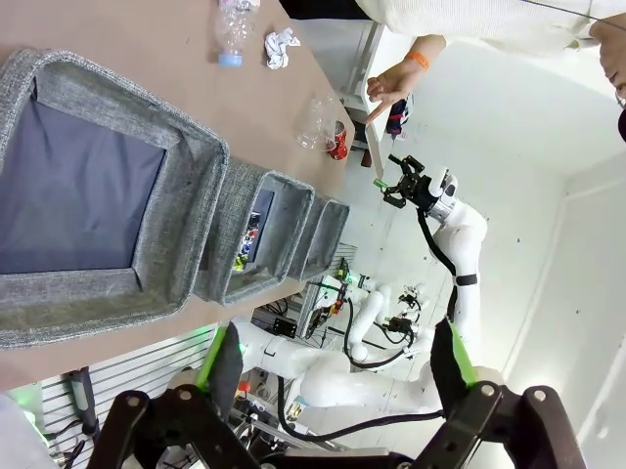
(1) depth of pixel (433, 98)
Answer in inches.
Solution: 114.4 inches
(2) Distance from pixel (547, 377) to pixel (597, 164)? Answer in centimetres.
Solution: 205.6 centimetres
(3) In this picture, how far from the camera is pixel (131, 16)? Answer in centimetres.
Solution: 27.6 centimetres
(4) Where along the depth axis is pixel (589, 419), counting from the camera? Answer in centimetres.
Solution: 159.4 centimetres
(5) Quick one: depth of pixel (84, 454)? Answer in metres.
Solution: 0.532 metres
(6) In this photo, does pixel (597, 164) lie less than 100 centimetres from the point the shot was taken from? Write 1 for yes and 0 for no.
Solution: 0
